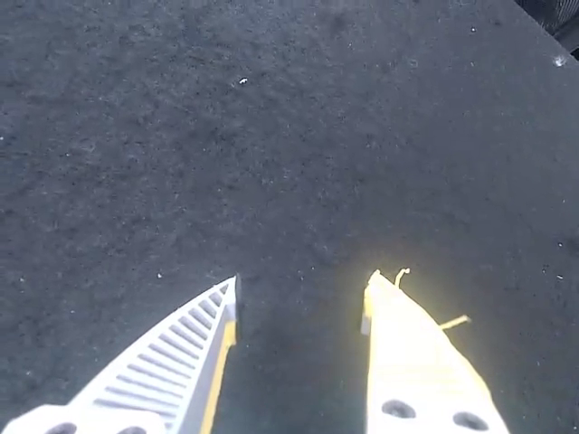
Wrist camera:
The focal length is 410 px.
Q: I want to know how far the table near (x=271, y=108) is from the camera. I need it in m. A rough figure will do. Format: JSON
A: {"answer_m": 0.20}
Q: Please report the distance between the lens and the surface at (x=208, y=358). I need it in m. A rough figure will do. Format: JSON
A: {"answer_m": 0.09}
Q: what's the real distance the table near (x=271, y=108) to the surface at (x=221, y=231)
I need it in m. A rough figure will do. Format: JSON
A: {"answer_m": 0.07}
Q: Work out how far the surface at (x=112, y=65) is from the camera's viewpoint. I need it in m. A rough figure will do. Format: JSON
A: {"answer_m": 0.18}
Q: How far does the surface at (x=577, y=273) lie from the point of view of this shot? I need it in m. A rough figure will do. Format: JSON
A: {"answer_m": 0.26}
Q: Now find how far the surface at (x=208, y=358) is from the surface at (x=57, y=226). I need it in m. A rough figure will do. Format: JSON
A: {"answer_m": 0.09}
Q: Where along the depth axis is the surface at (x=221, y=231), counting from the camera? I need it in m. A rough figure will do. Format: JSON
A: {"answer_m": 0.18}
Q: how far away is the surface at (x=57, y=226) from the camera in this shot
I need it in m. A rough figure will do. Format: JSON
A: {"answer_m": 0.16}
